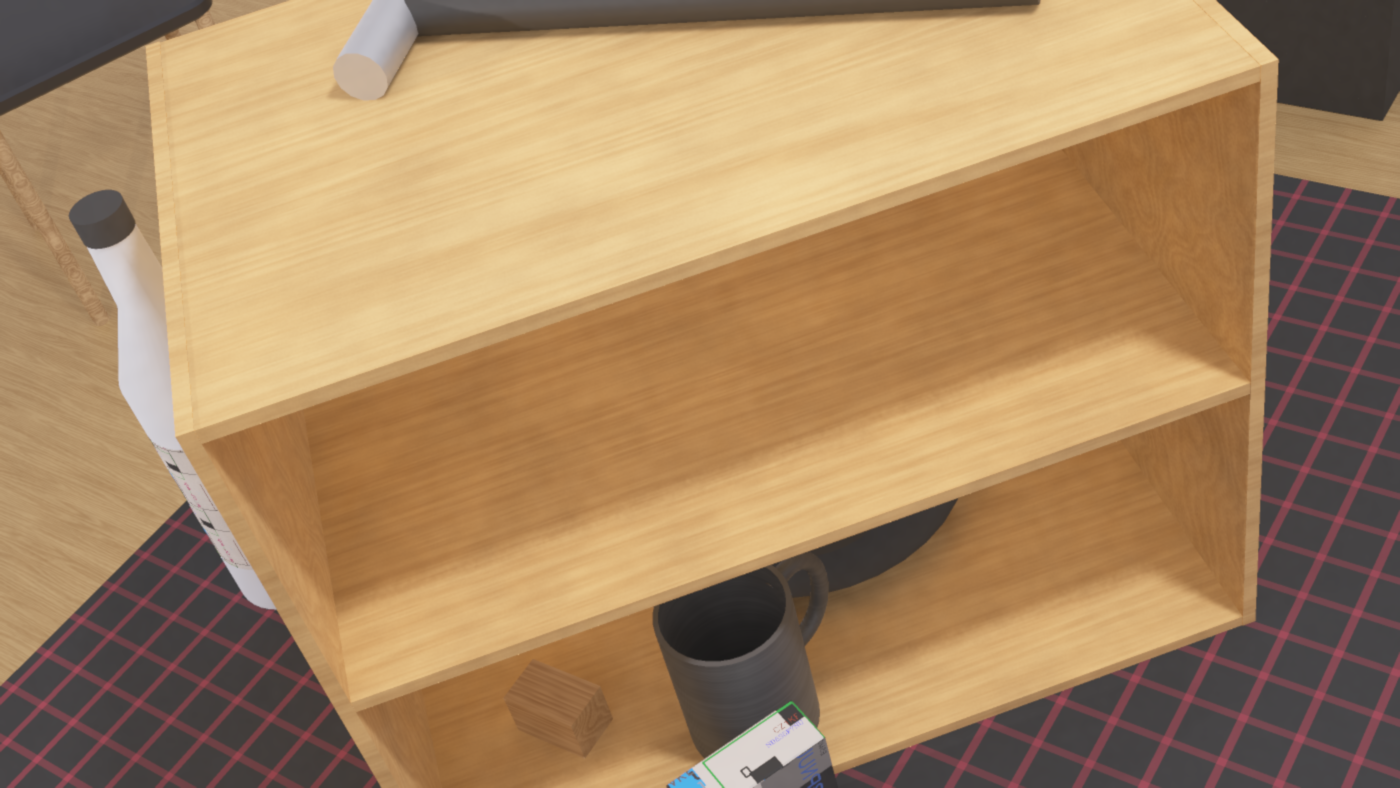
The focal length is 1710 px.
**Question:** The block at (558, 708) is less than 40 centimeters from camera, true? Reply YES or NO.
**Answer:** NO

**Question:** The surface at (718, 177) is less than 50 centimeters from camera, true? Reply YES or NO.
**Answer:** NO

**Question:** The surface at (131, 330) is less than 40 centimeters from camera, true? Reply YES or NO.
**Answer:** NO

